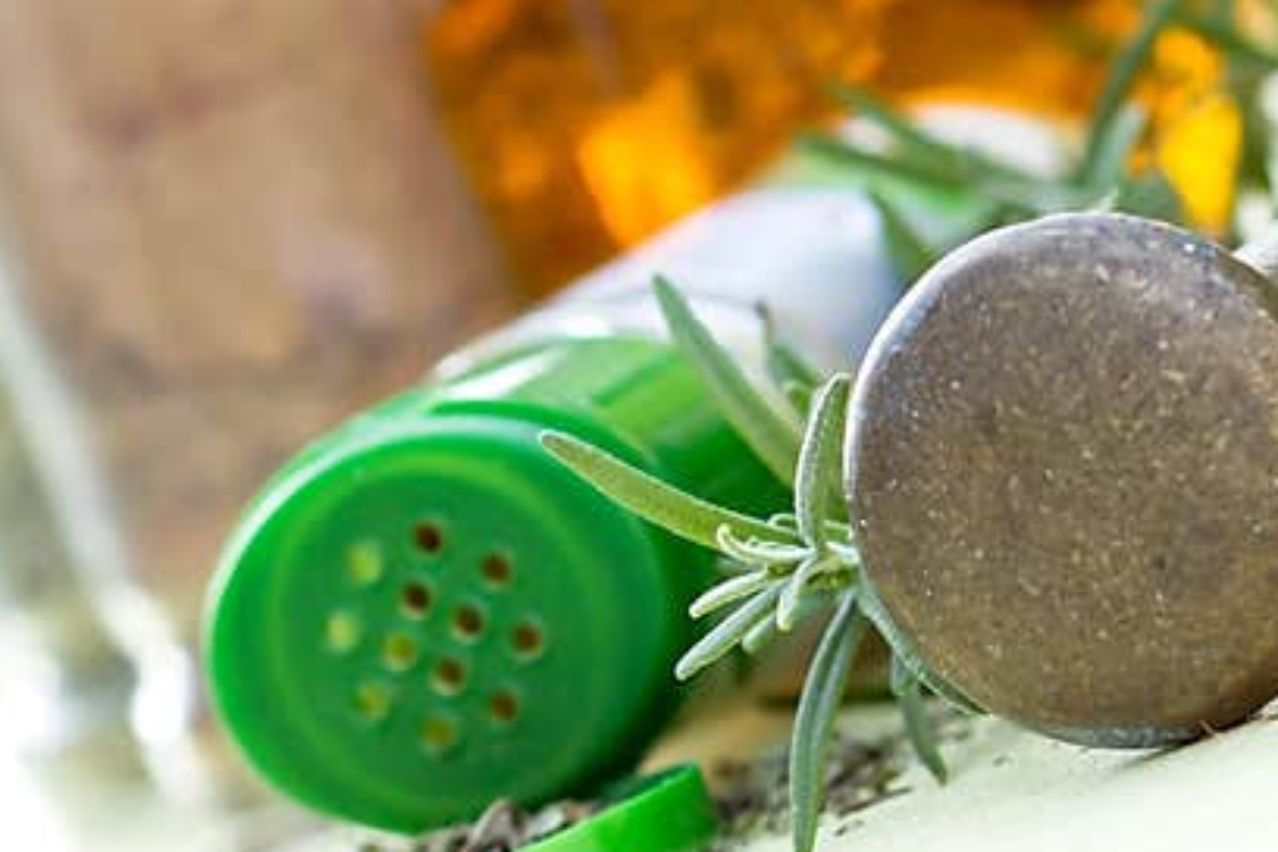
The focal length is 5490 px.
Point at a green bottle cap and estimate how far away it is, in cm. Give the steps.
Location: (468, 590)
Edges: (249, 759), (712, 408)
Apparent size = √((712 − 249)² + (759 − 408)²) = 581 px
Physical size ≈ 5.0 cm
Distance = focal length × physical size ÷ apparent size = 5490 × 5.0 ÷ 581 = 47.2 cm
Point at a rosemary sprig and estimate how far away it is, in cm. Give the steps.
Location: (778, 552)
Edges: (659, 277), (935, 778)
Apparent size = √((935 − 659)² + (778 − 277)²) = 572 px
Physical size ≈ 4.6 cm
Distance = focal length × physical size ÷ apparent size = 5490 × 4.6 ÷ 572 = 44.2 cm
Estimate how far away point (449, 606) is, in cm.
47.0
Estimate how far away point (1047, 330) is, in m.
0.402
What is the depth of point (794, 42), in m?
0.627
